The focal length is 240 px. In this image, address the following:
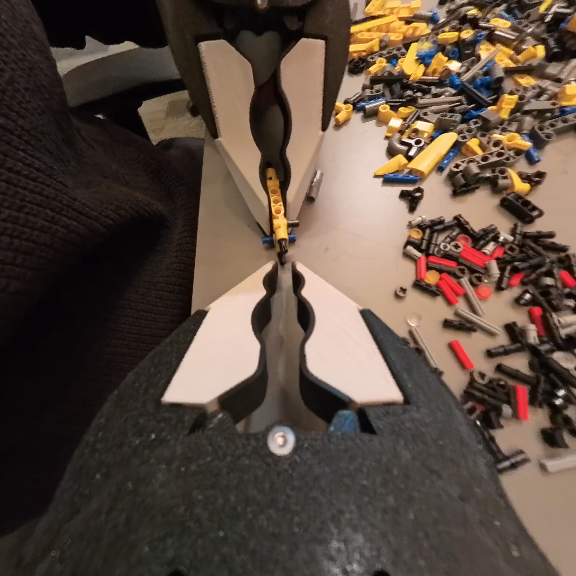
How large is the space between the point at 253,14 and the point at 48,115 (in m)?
0.126

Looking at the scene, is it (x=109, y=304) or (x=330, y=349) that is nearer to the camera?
(x=330, y=349)

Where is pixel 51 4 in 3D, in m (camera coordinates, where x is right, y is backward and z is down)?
(-0.210, -0.214, -0.252)

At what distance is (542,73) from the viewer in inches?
7.22

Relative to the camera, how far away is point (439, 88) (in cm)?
19.4

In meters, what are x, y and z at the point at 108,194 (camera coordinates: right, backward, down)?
(-0.125, -0.168, -0.065)

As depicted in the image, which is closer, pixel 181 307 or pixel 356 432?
pixel 356 432

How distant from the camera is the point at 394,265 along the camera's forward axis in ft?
0.517

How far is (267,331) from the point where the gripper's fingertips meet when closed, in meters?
0.045

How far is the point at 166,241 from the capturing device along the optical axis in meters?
0.209

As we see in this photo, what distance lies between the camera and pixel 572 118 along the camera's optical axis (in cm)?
16.5

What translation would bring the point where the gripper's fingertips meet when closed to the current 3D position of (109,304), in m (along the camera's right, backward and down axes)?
(-0.125, -0.018, 0.026)

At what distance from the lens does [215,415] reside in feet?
0.200

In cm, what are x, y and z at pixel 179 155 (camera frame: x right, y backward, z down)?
(-14.6, -32.5, -17.8)

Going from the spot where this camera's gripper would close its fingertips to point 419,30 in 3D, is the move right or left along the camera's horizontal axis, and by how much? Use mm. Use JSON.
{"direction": "right", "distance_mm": 114}

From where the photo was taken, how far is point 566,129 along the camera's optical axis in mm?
168

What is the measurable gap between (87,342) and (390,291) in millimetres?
201

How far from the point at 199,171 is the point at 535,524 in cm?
38.4

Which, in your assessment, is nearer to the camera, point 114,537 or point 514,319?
point 114,537

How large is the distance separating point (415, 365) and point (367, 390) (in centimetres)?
1.9

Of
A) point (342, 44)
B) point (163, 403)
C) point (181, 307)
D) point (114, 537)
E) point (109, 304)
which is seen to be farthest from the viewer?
point (181, 307)

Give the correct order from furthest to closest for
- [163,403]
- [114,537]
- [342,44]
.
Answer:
[342,44] → [163,403] → [114,537]

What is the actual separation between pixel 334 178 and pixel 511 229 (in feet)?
0.397

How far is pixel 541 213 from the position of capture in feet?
0.488

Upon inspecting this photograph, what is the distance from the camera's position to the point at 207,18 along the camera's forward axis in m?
0.115

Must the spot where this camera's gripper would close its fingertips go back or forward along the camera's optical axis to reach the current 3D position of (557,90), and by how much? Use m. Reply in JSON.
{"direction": "forward", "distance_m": 0.023}

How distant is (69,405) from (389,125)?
300mm
